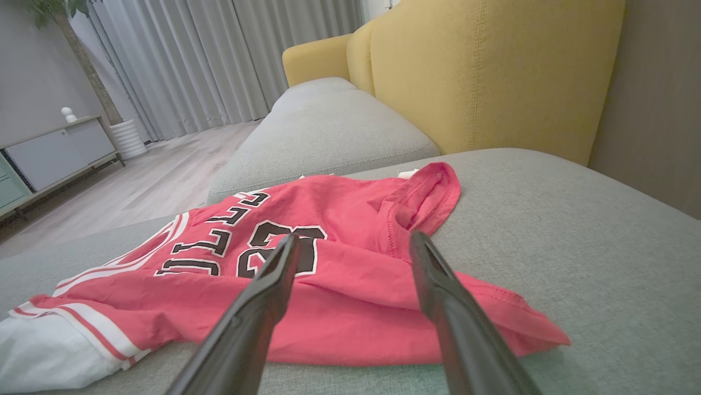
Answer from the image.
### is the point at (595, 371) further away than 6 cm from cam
Yes.

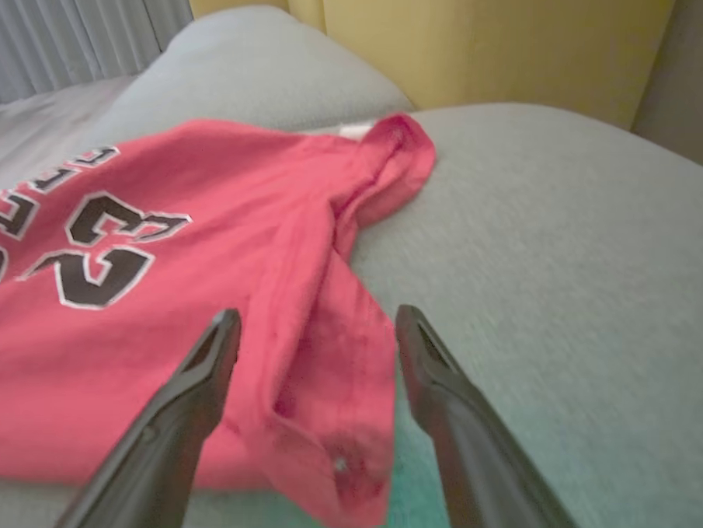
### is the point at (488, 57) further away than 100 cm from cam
No.

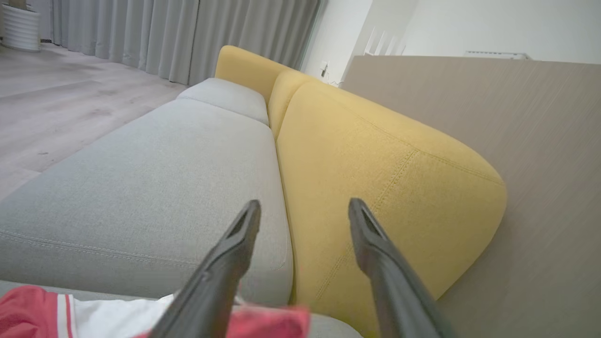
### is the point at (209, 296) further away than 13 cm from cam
No.

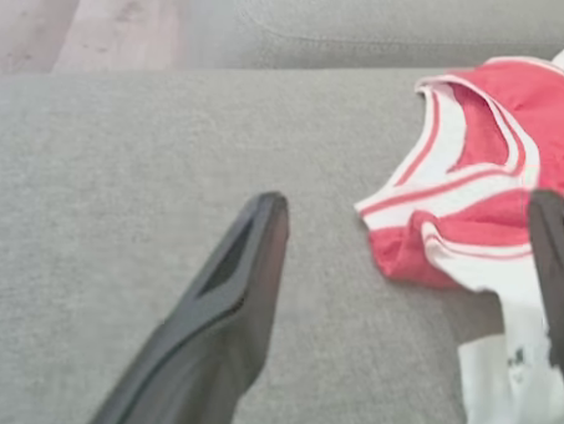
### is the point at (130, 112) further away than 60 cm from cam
No.

